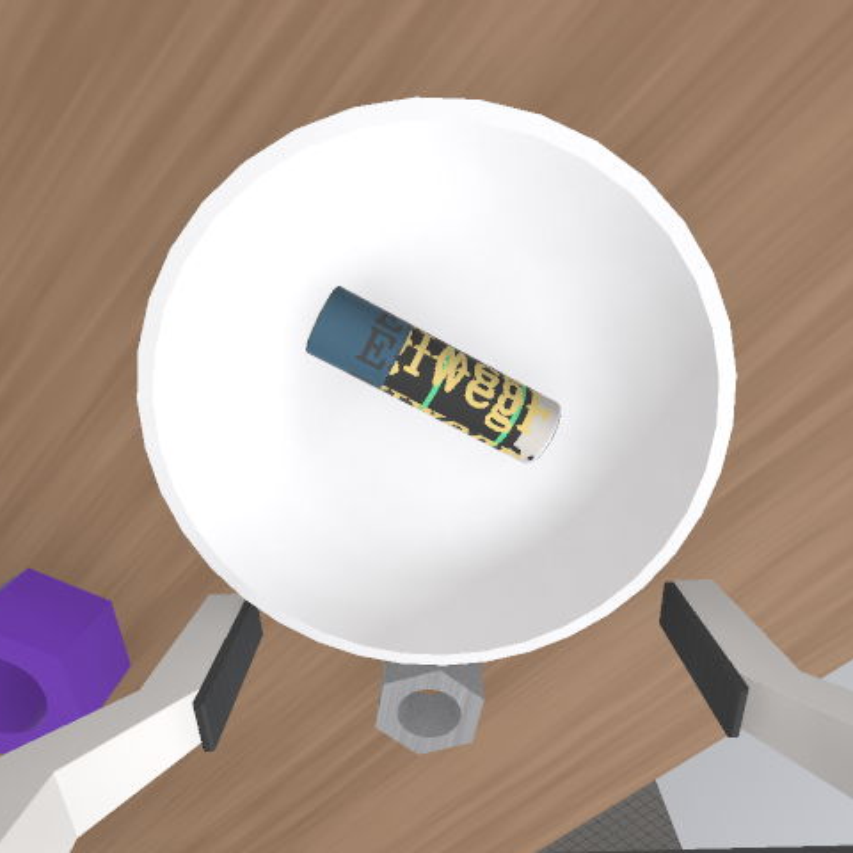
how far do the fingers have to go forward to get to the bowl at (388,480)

0.011 m

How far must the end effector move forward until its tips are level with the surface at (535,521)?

0.009 m

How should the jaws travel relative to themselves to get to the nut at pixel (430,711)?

0.006 m to the left, 0.043 m down and 0.011 m forward

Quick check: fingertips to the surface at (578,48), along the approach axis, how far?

0.013 m

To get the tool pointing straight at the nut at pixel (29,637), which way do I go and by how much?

0.100 m to the left and 0.008 m down

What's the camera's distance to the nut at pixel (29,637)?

0.123 m

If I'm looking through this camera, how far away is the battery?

0.098 m

